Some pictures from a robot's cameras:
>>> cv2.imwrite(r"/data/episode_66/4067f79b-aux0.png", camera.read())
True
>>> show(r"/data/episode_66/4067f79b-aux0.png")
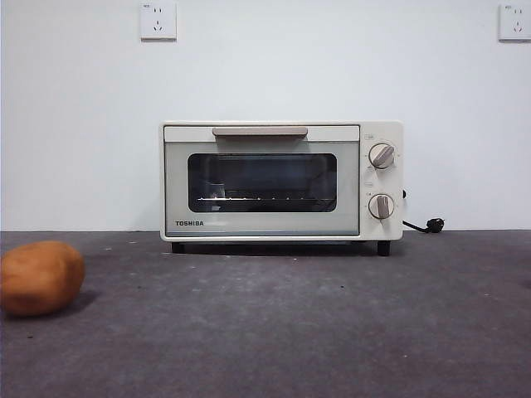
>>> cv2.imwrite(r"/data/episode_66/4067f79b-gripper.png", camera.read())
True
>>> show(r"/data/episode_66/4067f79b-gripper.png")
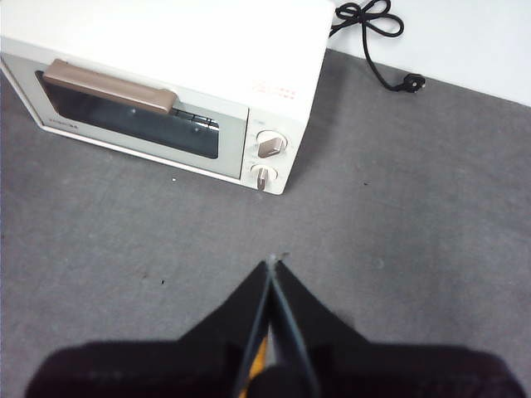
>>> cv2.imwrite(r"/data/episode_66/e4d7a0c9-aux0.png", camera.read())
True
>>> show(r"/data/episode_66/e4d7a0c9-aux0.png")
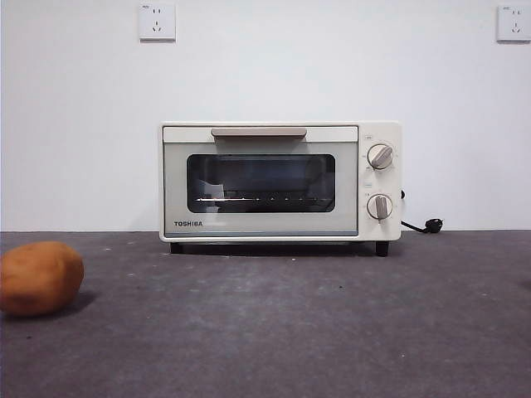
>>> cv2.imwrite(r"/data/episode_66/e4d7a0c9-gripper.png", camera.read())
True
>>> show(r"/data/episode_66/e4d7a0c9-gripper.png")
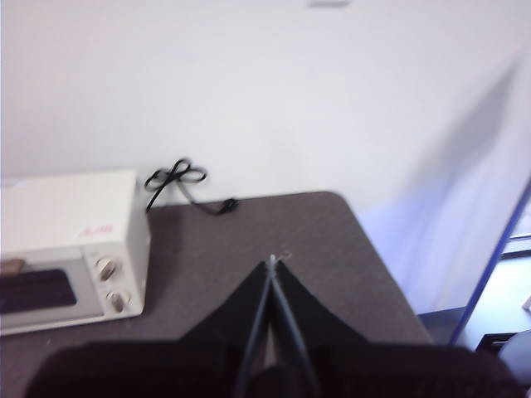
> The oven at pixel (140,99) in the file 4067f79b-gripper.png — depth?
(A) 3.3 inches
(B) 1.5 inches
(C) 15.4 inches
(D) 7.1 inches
C
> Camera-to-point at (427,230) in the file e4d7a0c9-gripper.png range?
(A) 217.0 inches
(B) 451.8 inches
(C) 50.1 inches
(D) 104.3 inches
C
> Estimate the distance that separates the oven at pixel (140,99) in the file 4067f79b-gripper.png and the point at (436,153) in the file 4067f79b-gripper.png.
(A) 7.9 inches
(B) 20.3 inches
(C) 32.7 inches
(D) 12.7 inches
B
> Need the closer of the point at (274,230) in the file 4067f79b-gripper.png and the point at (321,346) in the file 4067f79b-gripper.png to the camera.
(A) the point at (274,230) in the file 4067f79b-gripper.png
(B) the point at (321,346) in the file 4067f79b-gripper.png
B
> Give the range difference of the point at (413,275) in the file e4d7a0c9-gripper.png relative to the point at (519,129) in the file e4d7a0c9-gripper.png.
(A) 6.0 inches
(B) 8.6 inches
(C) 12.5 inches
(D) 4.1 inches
C
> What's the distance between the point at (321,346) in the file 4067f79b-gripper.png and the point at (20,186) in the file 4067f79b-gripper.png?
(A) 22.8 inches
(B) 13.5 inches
A
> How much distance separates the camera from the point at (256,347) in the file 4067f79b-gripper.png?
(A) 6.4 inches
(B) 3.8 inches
B
